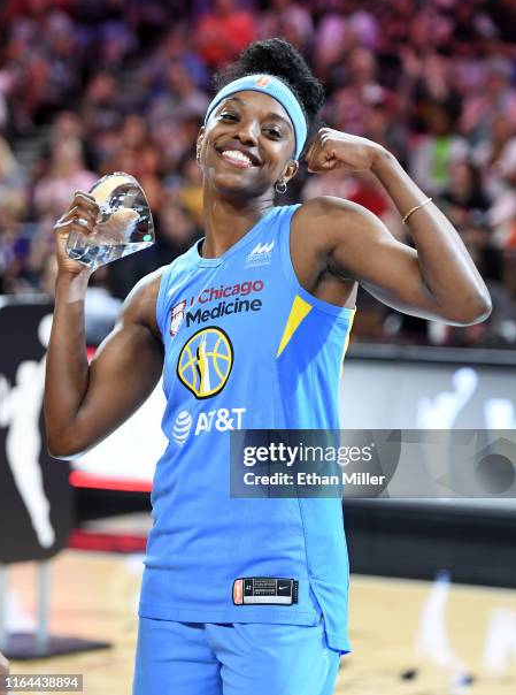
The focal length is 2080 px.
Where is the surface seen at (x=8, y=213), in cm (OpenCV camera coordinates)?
(-202, -108, 1683)

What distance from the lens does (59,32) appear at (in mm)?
23205

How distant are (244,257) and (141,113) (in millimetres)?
17701

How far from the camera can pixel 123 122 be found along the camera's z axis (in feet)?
69.2

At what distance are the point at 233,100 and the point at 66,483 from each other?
5.14 m

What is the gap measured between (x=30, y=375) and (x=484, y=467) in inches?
192

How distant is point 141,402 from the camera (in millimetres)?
4657

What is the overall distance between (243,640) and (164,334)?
777 millimetres

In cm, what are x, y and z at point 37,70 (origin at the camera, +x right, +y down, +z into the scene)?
(-241, -302, 2272)

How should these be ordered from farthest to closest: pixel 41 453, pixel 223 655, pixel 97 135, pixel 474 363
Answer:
pixel 97 135
pixel 474 363
pixel 41 453
pixel 223 655

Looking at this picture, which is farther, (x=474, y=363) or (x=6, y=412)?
(x=474, y=363)

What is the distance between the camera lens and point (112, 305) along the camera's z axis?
1394 cm

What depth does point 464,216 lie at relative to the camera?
47.1ft

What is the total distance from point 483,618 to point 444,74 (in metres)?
8.78

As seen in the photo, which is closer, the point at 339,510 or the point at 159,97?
the point at 339,510

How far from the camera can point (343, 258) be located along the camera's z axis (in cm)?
401

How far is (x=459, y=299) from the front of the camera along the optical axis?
3.80m

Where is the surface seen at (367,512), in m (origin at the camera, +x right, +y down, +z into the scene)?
(0.61, 0.93, 11.69)

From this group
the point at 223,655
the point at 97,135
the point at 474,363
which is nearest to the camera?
the point at 223,655

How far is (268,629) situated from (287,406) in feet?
1.43

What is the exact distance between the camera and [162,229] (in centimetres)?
1588

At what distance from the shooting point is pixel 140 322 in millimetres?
4592
